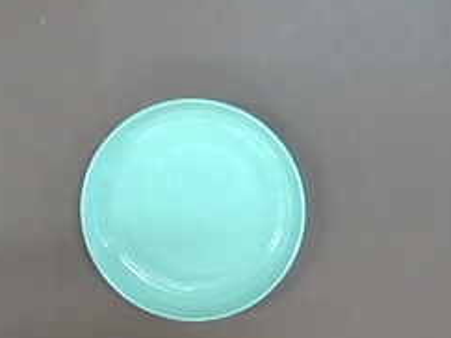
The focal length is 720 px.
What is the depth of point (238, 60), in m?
0.639
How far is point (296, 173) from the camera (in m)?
0.627
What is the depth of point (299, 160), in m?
0.650
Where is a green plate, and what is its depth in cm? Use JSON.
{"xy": [192, 188], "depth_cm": 65.2}
